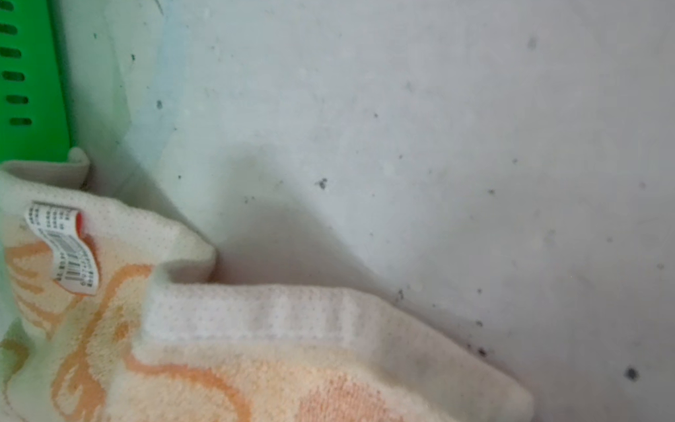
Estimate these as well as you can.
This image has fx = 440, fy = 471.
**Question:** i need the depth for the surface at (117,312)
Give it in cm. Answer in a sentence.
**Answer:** Relative to the camera, the surface at (117,312) sits at a depth of 18.0 cm.

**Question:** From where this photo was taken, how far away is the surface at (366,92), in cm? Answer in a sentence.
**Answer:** The camera is separated from the surface at (366,92) by 10.3 cm.

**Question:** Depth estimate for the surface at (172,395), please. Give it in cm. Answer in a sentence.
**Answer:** Seen from the camera, the surface at (172,395) lies at a depth of 14.0 cm.

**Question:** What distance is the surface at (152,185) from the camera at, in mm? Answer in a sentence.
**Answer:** The z-distance from the camera to the surface at (152,185) is 169 mm.

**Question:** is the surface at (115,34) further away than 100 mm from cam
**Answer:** yep

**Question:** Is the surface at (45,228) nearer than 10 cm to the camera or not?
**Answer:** nope

